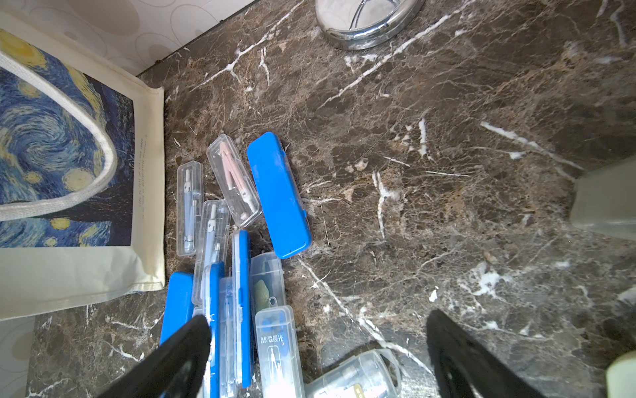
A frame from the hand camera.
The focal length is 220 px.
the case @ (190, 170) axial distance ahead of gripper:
11 inches
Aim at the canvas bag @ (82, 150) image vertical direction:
up
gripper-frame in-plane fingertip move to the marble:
5 inches to the right, then 2 inches up
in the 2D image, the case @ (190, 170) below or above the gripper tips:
above
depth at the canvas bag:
11 inches
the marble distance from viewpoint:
9 inches
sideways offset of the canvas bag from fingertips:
12 inches to the left
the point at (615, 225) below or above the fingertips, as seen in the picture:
above
